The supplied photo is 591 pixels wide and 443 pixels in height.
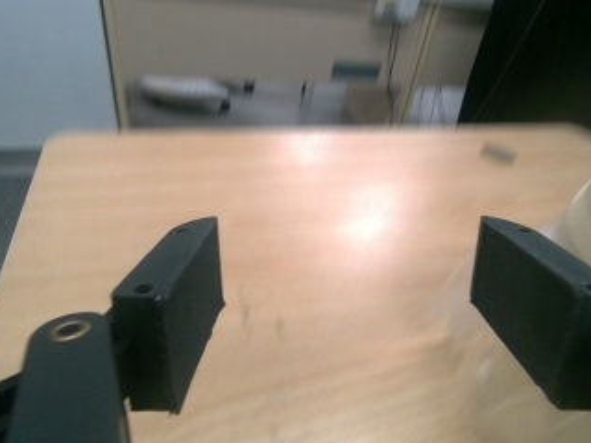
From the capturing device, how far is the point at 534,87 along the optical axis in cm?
145.9

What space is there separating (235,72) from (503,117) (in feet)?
3.38

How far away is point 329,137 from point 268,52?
3.478 feet

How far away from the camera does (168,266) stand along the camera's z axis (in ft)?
0.26

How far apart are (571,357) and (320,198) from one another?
0.33m

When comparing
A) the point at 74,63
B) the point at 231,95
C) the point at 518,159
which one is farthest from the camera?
the point at 231,95

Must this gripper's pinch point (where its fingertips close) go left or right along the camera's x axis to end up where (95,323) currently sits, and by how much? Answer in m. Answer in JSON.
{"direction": "left", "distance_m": 0.045}

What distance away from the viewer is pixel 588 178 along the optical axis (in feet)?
1.71

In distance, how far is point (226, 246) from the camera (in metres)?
0.32

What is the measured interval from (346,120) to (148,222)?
1.93 metres

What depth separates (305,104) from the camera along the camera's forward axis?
226.2 centimetres

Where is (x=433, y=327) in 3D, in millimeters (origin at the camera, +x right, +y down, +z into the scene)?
(97, 75, 280)

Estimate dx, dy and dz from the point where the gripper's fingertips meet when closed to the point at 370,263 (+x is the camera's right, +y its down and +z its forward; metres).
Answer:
(0.048, 0.026, 0.214)

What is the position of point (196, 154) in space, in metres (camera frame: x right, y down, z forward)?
(-0.107, -0.073, 0.438)

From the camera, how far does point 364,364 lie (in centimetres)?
25.0

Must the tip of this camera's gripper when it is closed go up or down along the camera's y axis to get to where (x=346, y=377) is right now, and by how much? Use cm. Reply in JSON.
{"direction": "down", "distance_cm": 8.7}

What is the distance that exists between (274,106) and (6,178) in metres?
1.26

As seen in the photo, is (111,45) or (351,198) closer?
(351,198)

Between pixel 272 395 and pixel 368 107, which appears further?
pixel 368 107

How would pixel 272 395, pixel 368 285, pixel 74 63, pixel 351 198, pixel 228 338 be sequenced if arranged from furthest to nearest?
1. pixel 74 63
2. pixel 351 198
3. pixel 368 285
4. pixel 228 338
5. pixel 272 395

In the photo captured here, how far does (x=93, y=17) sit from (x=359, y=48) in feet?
2.97

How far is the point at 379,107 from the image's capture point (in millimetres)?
1852

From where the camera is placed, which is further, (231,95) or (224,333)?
(231,95)

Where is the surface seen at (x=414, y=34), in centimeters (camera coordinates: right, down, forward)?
(46.5, -73.2, 154.5)

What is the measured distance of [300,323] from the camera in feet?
0.88

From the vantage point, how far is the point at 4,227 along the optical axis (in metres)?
1.18

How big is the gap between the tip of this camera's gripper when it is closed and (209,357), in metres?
0.16
